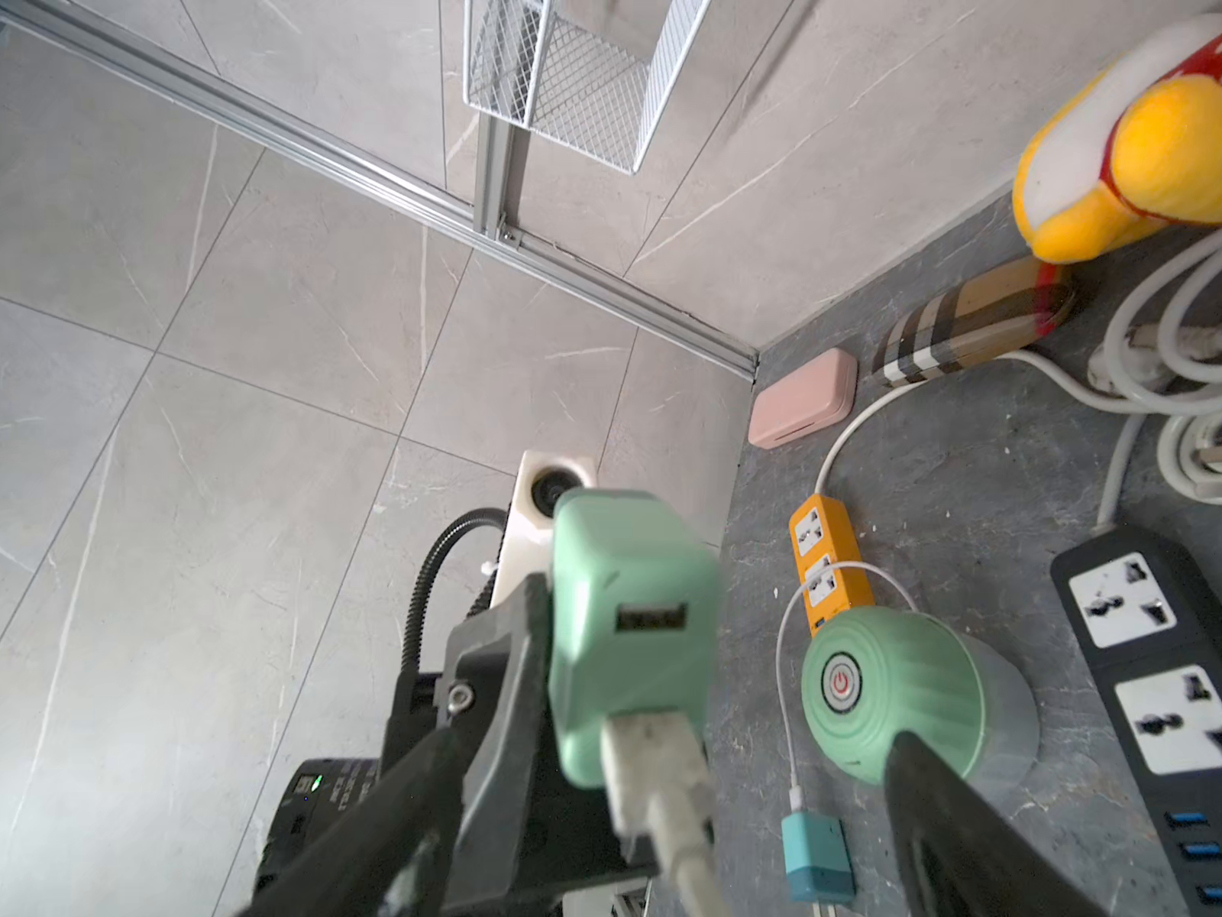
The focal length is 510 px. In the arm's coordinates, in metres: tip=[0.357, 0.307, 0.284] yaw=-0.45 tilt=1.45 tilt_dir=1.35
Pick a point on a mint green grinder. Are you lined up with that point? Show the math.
Mint green grinder: pixel (885, 698)
Where the gripper would land, going straight down: (694, 755)
Error right in the picture ≈ -0.079 m (as if seen from straight overhead; perspective puts the point's pixel right of the landing spot)
Error up in the picture ≈ 0.078 m
Picture right, in the arm's axes = (cos(yaw), sin(yaw)) = (cos(-0.45), sin(-0.45)) = (0.900, -0.435)
Picture up, in the arm's axes = (-sin(yaw), cos(yaw)) = (0.435, 0.900)
Move = error right × picture right + error up × picture up = -0.079 × (0.900, -0.435) + 0.078 × (0.435, 0.900) = (-0.037, 0.105) m
Goal = tip + move = (0.357, 0.307) + (-0.037, 0.105) = (0.320, 0.412) m
Length of the move = √((-0.037)² + 0.105²) = 0.111 m
Lined up (within 0.02 m)? 0.111 ≥ 0.02, so no
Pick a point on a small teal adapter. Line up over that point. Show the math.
Small teal adapter: pixel (819, 857)
Where the gripper would land, going straight down: (694, 755)
Error right in the picture ≈ -0.242 m (as if seen from straight overhead; perspective puts the point's pixel right of the landing spot)
Error up in the picture ≈ 0.062 m (as if seen from straight overhead; perspective puts the point's pixel below the landing spot)
Picture right, in the arm's axes = (cos(yaw), sin(yaw)) = (cos(-0.45), sin(-0.45)) = (0.900, -0.435)
Picture up, in the arm's axes = (-sin(yaw), cos(yaw)) = (0.435, 0.900)
Move = error right × picture right + error up × picture up = -0.242 × (0.900, -0.435) + 0.062 × (0.435, 0.900) = (-0.191, 0.161) m
Goal = tip + move = (0.357, 0.307) + (-0.191, 0.161) = (0.166, 0.468) m
Length of the move = √((-0.191)² + 0.161²) = 0.250 m
Lined up already (within 0.02 m)? 0.250 ≥ 0.02, so no
